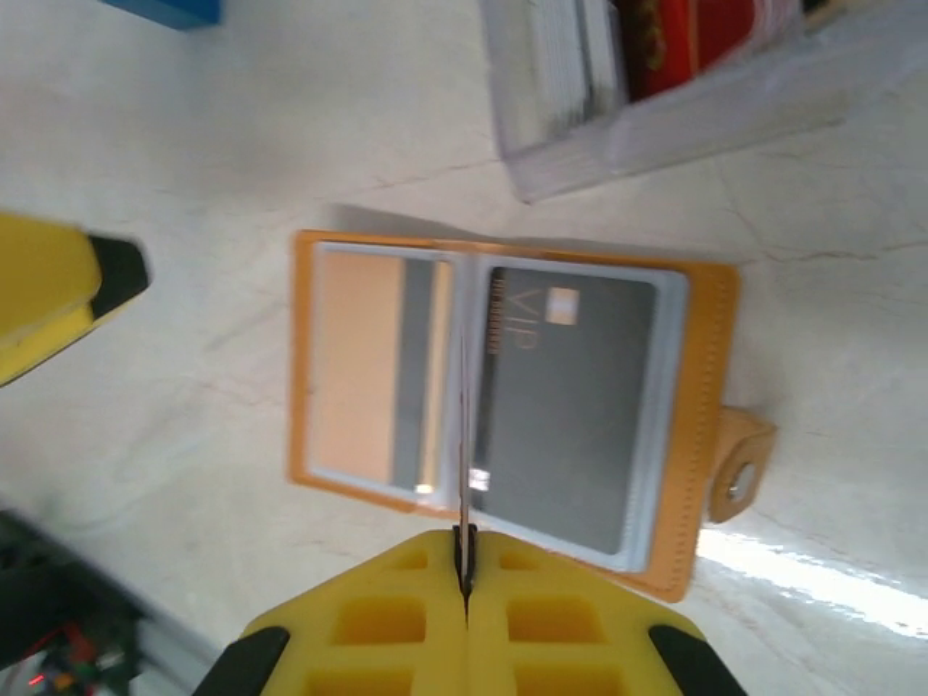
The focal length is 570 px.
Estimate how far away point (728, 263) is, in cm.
16.0
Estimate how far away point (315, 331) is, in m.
0.22
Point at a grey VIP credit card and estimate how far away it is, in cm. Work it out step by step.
Pixel: (569, 337)
Opposite edges: (546, 533), (574, 275)
Size in the image = sqrt((574 - 546)^2 + (533 - 275)^2) = 260 px
Physical size: about 8.6 cm
Distance from the camera = focal length * physical size / size in the image = 570 * 8.6 / 260 = 18.9 cm
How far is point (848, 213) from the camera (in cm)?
14.4
